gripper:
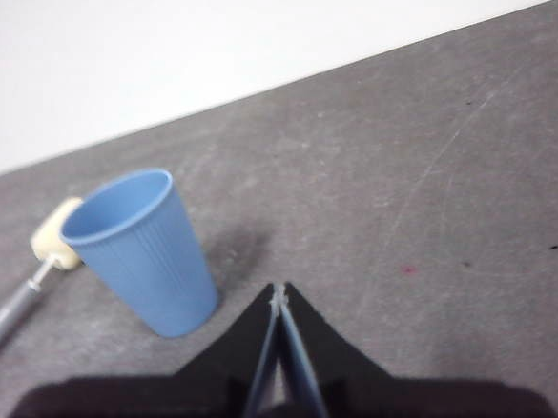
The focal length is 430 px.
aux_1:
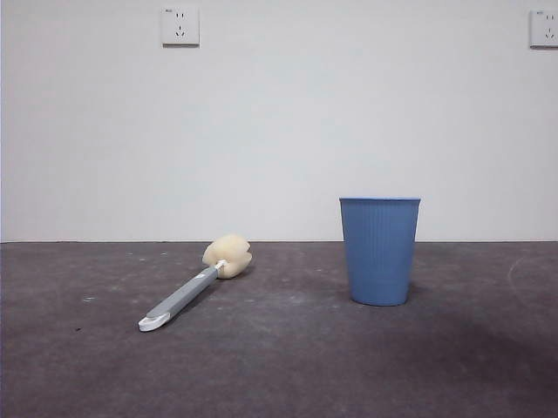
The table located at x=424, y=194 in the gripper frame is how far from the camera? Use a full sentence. The depth of the table located at x=424, y=194 in the gripper frame is 35.7 centimetres.
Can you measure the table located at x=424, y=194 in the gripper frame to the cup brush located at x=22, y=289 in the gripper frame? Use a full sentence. The distance separating the table located at x=424, y=194 in the gripper frame and the cup brush located at x=22, y=289 in the gripper frame is roughly 38.7 centimetres.
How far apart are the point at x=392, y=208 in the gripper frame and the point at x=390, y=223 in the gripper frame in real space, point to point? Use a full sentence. In the real scene, the point at x=392, y=208 in the gripper frame and the point at x=390, y=223 in the gripper frame are separated by 2.1 centimetres, point to point.
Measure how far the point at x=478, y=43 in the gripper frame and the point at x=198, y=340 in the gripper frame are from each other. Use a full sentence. The distance from the point at x=478, y=43 in the gripper frame to the point at x=198, y=340 in the gripper frame is 53.5 centimetres.
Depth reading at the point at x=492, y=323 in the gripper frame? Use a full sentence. Relative to the camera, the point at x=492, y=323 in the gripper frame sits at a depth of 24.1 centimetres.
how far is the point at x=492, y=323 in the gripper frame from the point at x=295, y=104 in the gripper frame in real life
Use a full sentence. distance from the point at x=295, y=104 in the gripper frame to the point at x=492, y=323 in the gripper frame is roughly 47.3 centimetres
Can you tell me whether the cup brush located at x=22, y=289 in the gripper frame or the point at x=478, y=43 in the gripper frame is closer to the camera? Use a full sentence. Between the cup brush located at x=22, y=289 in the gripper frame and the point at x=478, y=43 in the gripper frame, the one closer to the camera is the cup brush located at x=22, y=289 in the gripper frame.
